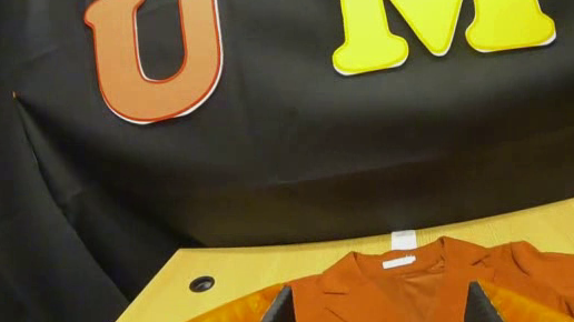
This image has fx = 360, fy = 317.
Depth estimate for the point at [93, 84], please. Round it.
0.64 meters
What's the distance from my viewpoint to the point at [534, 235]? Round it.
0.48 meters
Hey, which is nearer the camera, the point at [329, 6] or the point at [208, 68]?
the point at [329, 6]
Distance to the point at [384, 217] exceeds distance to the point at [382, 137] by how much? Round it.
0.10 meters
